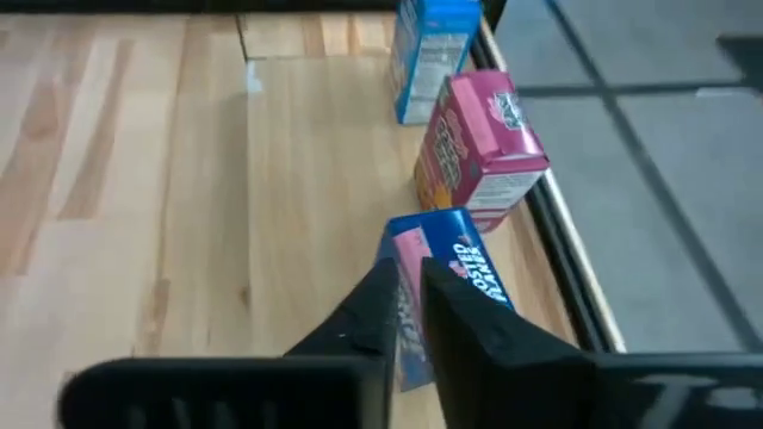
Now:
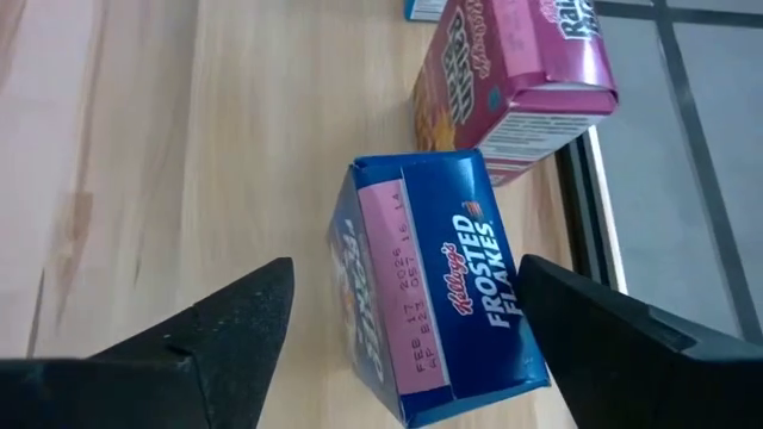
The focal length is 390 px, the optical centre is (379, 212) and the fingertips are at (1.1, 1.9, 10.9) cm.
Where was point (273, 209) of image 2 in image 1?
[321, 271]
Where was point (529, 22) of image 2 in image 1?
[486, 122]
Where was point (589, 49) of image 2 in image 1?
[525, 134]
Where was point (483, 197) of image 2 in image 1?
[470, 231]
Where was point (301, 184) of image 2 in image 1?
[339, 250]
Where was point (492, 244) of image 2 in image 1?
[481, 259]
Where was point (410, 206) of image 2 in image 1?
[427, 242]
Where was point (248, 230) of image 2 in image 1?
[305, 290]
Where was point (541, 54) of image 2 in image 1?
[497, 140]
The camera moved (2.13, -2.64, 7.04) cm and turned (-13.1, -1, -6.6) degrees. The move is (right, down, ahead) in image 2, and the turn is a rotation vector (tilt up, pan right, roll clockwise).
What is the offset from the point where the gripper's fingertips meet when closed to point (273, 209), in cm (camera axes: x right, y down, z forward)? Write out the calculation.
In image 1: (321, 271)
Lens distortion: small
Corrected for the turn = (321, 271) rotated by (13.1, 1, 6.6) degrees = (327, 175)
Parallax in x = 327 − 273 = 54 px
Pixels from centre = 327 − 379 = -52 px
Depth = (focal length × move right − pixels from centre × move ahead) / parallax = (390 × 2.13 − (-52) × 7.04) / 54 = (830.7 − (-366.08)) / 54 = 1196.78 / 54 = 22.2 cm
Right of the camera = (x − centre x) × depth / focal length = (273 − 379) × 22.2 / 390 = -6.0 cm
Down from the camera = (y − centre y) × depth / focal length = (209 − 212) × 22.2 / 390 = -0.2 cm
Offset = (right, down, depth) − fingertips = (-6.0, -0.2, 22.2) − (1.1, 1.9, 10.9) = (-7.1, -2.1, 11.3) cm
Between the fingers? no
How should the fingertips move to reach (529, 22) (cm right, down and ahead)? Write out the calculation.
In image 1: (486, 122)
Lens distortion: small, but the shift is too small to rely on once the turn is undone
Depth by eye ≈ 12.9 cm
Right of the camera = (x − centre x) × depth / focal length = (529 − 379) × 12.9 / 390 = 5.0 cm
Down from the camera = (y − centre y) × depth / focal length = (22 − 212) × 12.9 / 390 = -6.3 cm
Offset = (right, down, depth) − fingertips = (5.0, -6.3, 12.9) − (1.1, 1.9, 10.9) = (3.9, -8.2, 2.0) cm
Between the fingers? no
